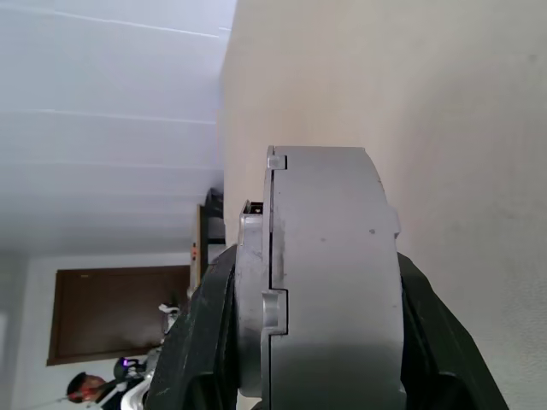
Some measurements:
**Where along the depth axis is pixel <224, 259>, counting from the camera?**
~81 mm

**Where along the depth axis is pixel <524, 258>, counting from the camera?**
~109 mm

**Where along the depth axis is pixel <317, 278>, counting from the camera?**
~63 mm

**Where along the depth axis is pixel <367, 161>, counting from the camera?**
~83 mm

**Where along the depth axis is pixel <388, 380>, counting from the camera?**
~60 mm

**Where along the depth axis is pixel <180, 353>, counting from the camera?**
~60 mm

**What's the distance to pixel <293, 397> from the camera position?**
~61 mm

**How far apart, point to point, are pixel <524, 258> and pixel <388, 380>?**
~80 mm

